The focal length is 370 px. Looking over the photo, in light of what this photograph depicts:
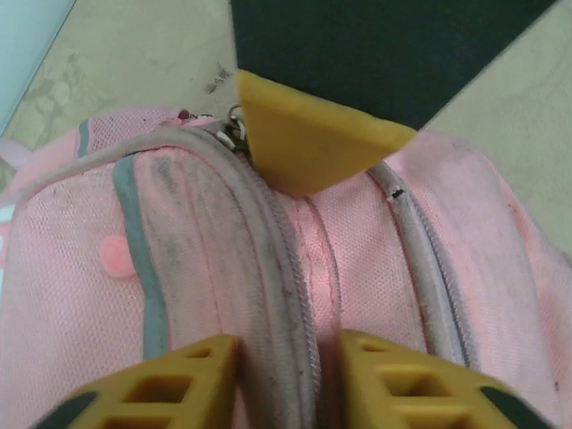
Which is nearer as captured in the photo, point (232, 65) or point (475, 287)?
point (475, 287)

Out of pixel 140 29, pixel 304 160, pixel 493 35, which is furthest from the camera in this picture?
pixel 140 29

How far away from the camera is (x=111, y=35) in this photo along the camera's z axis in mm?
425

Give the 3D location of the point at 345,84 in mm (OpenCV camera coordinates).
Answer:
(10, -23, 65)

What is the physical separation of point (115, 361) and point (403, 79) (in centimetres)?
11.1

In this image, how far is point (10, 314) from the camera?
136mm

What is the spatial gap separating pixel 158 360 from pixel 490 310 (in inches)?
3.31

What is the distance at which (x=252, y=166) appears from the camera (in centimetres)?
9.5

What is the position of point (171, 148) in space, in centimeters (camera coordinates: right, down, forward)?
(-3.2, -1.9, 10.3)

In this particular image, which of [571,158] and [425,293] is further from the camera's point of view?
[571,158]

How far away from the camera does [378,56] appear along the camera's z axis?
0.061m

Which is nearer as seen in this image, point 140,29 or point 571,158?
point 571,158

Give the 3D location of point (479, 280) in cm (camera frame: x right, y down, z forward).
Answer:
(5.3, 1.8, 10.0)

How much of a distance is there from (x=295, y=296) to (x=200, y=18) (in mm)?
392

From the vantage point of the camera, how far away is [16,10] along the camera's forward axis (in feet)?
1.587

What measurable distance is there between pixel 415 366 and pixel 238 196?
5.3 centimetres

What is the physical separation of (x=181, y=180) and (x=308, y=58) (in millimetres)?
53

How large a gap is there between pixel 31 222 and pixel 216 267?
9.3 cm

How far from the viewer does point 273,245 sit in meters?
0.080

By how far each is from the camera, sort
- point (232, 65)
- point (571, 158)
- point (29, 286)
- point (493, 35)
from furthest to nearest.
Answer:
point (232, 65)
point (571, 158)
point (29, 286)
point (493, 35)

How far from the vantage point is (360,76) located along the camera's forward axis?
0.208ft

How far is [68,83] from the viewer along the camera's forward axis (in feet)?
1.371

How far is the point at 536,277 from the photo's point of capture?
0.361ft
